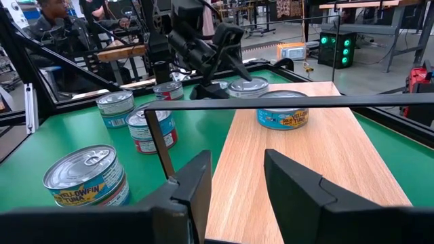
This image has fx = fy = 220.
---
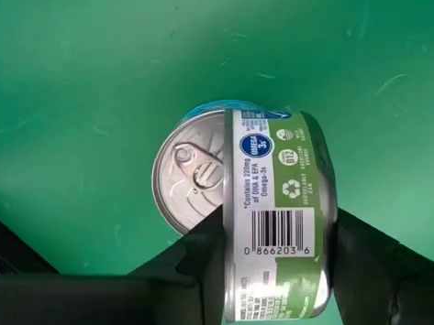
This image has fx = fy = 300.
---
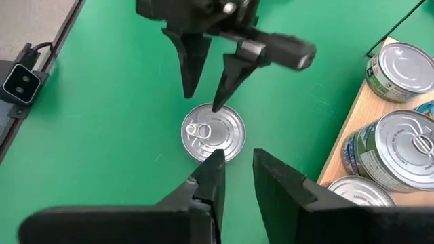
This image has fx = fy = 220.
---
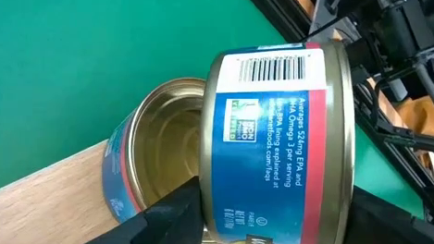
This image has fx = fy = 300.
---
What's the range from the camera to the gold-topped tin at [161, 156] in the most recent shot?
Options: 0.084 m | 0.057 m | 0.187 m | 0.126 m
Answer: 0.126 m
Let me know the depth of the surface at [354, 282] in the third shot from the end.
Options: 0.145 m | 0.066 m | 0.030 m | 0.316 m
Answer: 0.066 m
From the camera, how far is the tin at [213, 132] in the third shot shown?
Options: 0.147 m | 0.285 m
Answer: 0.285 m
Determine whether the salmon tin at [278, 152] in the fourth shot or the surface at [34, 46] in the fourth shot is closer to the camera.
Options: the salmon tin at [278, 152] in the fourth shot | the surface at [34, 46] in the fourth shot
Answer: the salmon tin at [278, 152] in the fourth shot
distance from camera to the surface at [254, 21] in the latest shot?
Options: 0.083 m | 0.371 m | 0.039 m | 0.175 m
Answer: 0.371 m
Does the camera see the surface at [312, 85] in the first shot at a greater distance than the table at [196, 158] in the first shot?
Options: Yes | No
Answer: Yes
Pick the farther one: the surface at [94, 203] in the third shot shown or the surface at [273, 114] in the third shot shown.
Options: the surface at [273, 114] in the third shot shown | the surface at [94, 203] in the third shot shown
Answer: the surface at [273, 114] in the third shot shown
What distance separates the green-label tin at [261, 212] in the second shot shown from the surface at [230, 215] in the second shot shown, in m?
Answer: 0.009 m.
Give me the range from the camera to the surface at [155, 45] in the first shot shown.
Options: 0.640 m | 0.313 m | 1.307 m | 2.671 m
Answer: 0.640 m
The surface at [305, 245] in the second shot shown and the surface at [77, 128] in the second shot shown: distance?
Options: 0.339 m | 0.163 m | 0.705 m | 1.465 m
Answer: 0.163 m
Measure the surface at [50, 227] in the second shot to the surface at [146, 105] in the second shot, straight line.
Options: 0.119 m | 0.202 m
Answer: 0.119 m
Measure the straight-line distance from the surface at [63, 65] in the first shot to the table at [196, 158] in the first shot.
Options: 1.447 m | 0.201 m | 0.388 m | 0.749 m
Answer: 0.749 m
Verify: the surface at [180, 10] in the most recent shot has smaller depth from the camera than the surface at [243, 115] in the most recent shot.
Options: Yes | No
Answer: No
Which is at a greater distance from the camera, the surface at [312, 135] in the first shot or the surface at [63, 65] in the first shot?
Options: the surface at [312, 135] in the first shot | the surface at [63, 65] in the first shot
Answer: the surface at [63, 65] in the first shot
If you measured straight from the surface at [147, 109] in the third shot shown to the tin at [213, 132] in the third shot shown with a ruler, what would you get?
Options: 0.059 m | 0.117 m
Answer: 0.117 m
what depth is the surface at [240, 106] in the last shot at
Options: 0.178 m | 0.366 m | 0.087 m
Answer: 0.087 m
